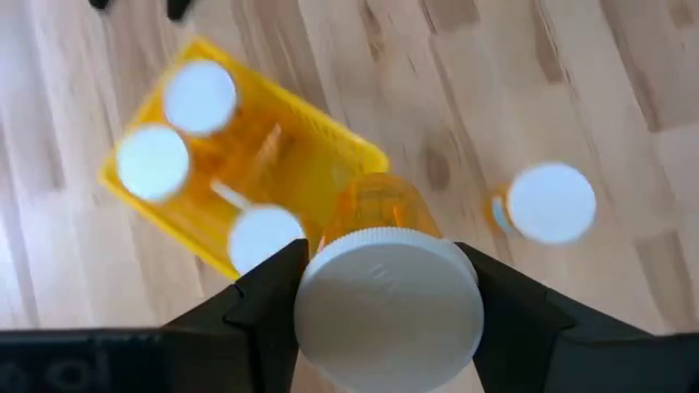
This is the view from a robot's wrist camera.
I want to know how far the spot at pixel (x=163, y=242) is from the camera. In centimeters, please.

About 27.5 cm

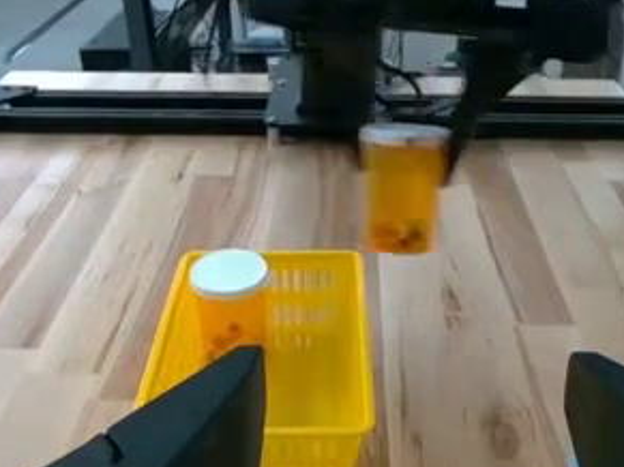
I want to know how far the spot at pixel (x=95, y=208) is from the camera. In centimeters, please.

About 61.1 cm

